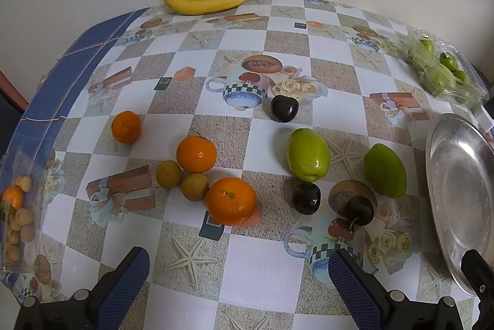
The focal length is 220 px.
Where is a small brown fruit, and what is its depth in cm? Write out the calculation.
Pixel: (194, 186)
Endpoints: (188, 199), (201, 173)
Apparent span = √((201 − 188)² + (199 − 173)²) = 29 px
Real span ≈ 2.6 cm
Depth = focal length × real span ÷ apparent span = 220 × 2.6 ÷ 29 = 19.7 cm
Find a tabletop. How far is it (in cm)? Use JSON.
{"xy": [262, 283], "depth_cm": 16.8}
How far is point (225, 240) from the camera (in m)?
0.184
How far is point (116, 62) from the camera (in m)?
0.302
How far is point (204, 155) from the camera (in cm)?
18.6
